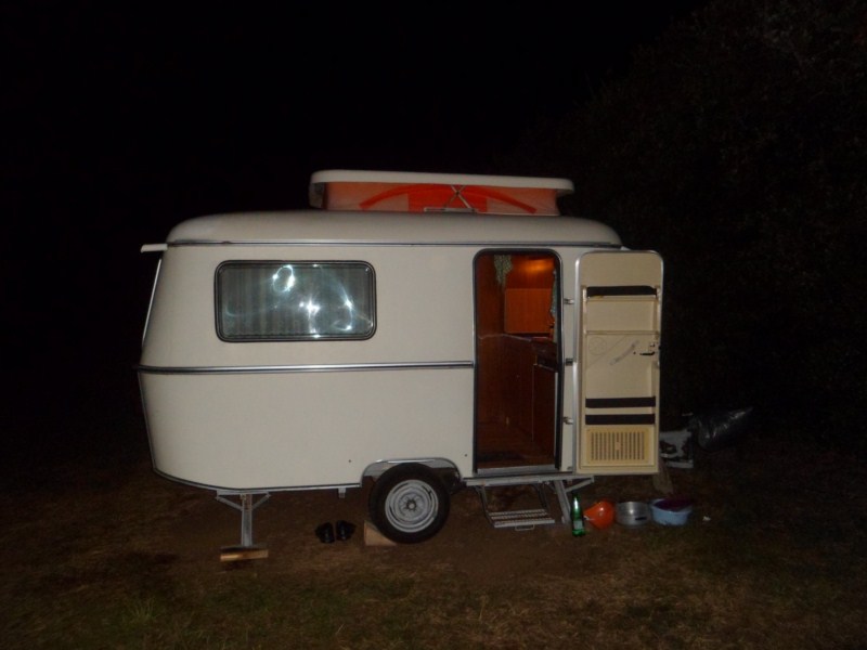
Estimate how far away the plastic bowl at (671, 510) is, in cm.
490.1
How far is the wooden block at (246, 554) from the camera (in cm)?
424.7
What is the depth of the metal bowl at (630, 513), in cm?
490.4
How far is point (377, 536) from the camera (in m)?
4.419
